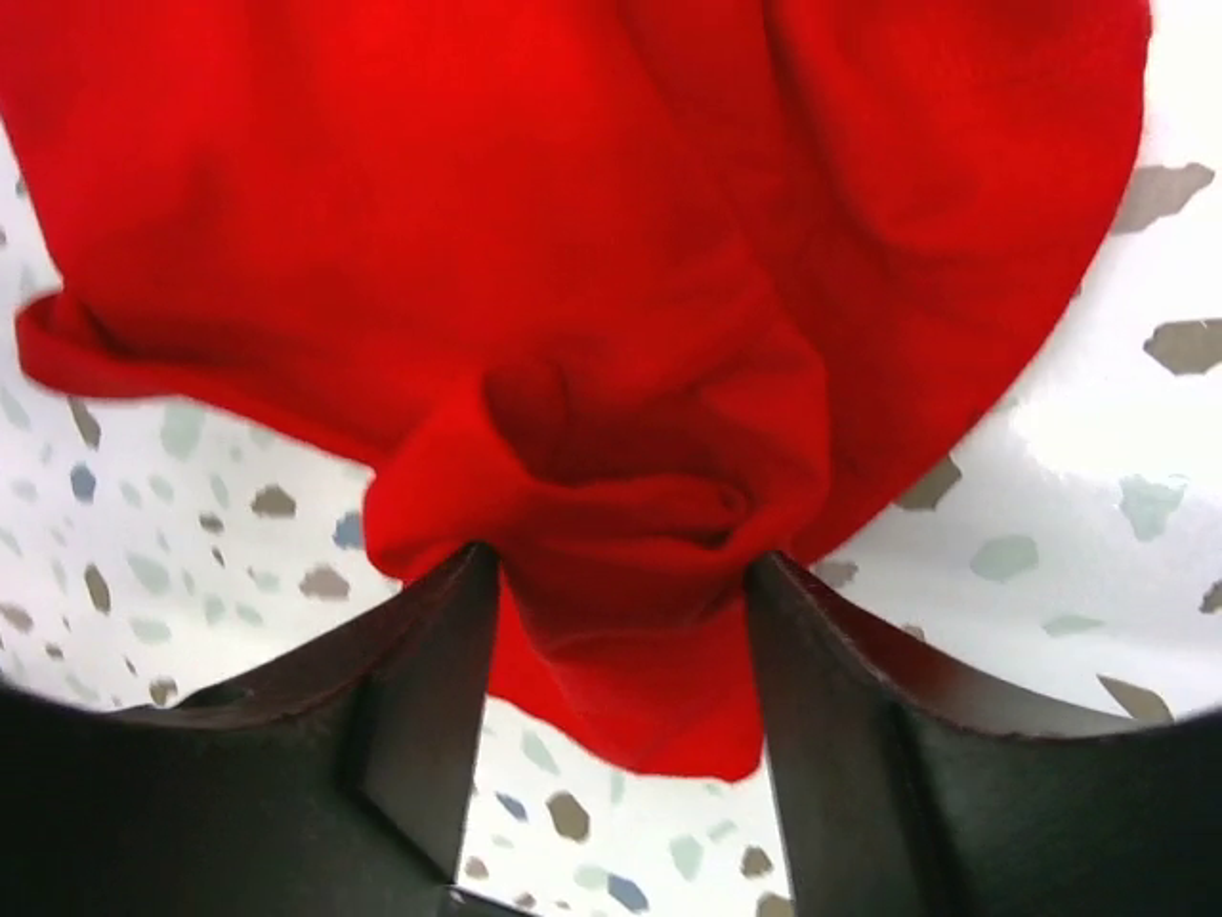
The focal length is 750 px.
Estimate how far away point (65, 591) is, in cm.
29.5
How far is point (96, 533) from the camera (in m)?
0.276
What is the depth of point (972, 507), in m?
0.166
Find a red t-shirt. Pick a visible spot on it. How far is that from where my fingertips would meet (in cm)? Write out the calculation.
Where the fingertips would meet: pixel (619, 561), depth ≈ 14.9 cm
Red t-shirt: pixel (573, 287), depth ≈ 12.1 cm
Ahead = object depth - fingertip depth = 12.1 - 14.9 = -2.8 cm
Right of the fingertips ≈ -0.7 cm
Down from the fingertips ≈ -4.7 cm
Distance = √(ahead² + right² + down²) = √((-2.8)² + (-0.7)² + (-4.7)²) = 5.5 cm
